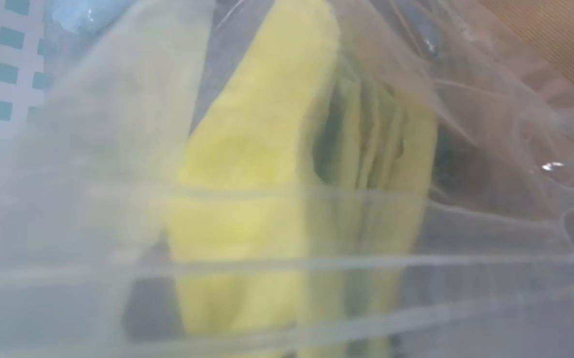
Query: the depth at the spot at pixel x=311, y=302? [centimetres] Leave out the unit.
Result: 16.1
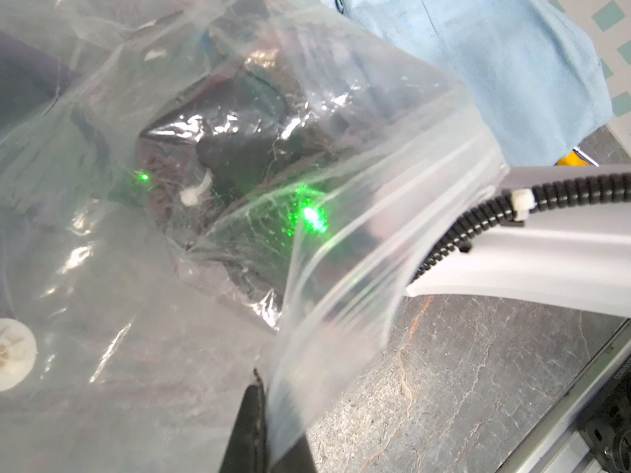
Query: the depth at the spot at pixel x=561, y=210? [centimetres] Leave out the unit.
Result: 14.6
